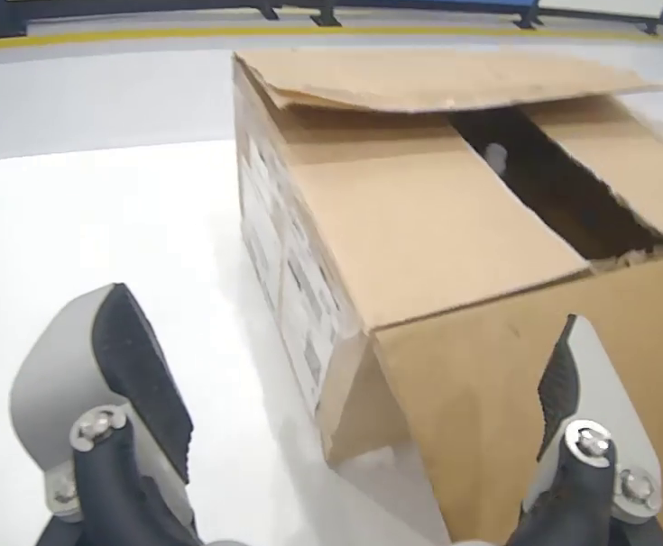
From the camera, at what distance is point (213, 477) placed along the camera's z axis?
270 millimetres

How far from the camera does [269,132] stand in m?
0.248

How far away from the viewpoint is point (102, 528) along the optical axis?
63 millimetres

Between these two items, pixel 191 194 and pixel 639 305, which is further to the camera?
pixel 191 194

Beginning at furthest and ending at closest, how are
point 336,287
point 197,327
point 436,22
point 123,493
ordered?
1. point 436,22
2. point 197,327
3. point 336,287
4. point 123,493

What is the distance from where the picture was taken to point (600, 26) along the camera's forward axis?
10.439 feet

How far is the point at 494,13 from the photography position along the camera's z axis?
108.90 inches

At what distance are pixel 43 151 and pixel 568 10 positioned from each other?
3322mm

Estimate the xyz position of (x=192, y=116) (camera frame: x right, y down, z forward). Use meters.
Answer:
(-0.506, -0.571, 1.612)

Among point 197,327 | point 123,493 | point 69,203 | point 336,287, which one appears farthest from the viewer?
point 69,203

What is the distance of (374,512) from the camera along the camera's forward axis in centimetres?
26.6

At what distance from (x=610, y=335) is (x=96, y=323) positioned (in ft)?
0.632

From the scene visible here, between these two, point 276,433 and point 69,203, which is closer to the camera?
point 276,433

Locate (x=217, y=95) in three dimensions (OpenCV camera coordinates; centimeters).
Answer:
(-44.4, -69.8, 173.1)

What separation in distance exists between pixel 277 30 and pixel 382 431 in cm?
233.1

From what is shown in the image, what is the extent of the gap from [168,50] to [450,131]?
1994 mm

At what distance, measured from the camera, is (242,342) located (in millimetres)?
336

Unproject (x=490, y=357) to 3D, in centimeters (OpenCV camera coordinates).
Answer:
(6.1, 3.2, 16.1)

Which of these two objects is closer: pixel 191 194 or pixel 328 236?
pixel 328 236

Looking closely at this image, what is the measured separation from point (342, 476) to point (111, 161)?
0.386 metres

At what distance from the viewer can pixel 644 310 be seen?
189 mm

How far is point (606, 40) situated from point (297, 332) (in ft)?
12.557

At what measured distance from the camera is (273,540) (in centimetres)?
25.0
